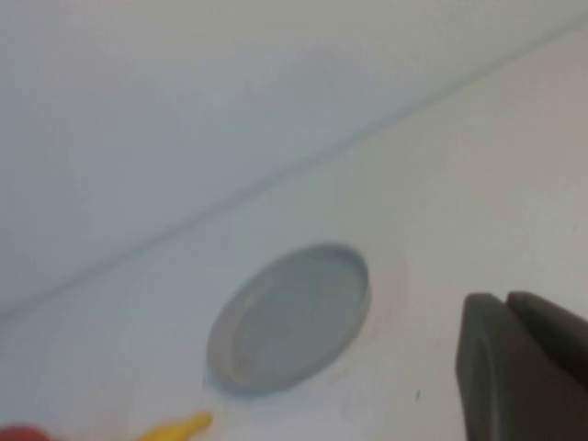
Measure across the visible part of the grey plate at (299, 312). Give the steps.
True span ≈ 18.8 cm
Edge pixels: (212, 372), (367, 269)
Apparent span = sqrt((367 - 212)^2 + (372 - 269)^2) = 186 px
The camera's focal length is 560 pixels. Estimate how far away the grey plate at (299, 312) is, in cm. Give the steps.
Distance = focal length * true span / apparent span = 560 * 18.8 / 186 = 56.6 cm
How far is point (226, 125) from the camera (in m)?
0.80
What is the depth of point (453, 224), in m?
0.54
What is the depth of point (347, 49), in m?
0.76
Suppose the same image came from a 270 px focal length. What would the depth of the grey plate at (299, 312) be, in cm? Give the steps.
Distance = focal length * true span / apparent span = 270 * 18.8 / 186 = 27.3 cm
